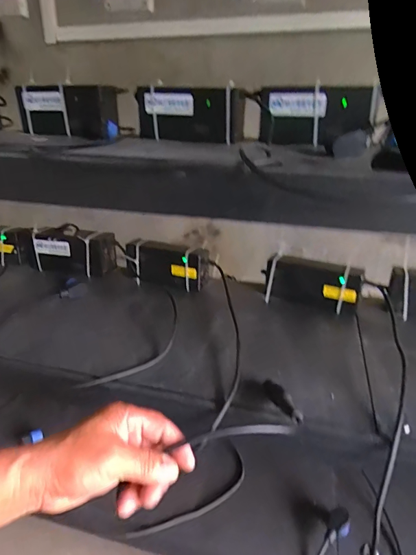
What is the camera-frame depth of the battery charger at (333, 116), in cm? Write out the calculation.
Edge pixels: (260, 116), (370, 117)
True span across the line of sight ≈ 17.6 cm
Span in pixels = √((370 − 260)² + (117 − 116)²) = 110 px
Focal length ≈ 380 px
Distance = focal length × true span / span in pixels = 380 × 17.6 / 110 = 60.8 cm
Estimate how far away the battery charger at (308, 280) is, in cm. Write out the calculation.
Edge pixels: (265, 276), (360, 294)
True span across the line of sight ≈ 18.5 cm
Span in pixels = √((360 − 265)² + (294 − 276)²) = 97 px
Distance = focal length × true span / span in pixels = 380 × 18.5 / 97 = 72.5 cm
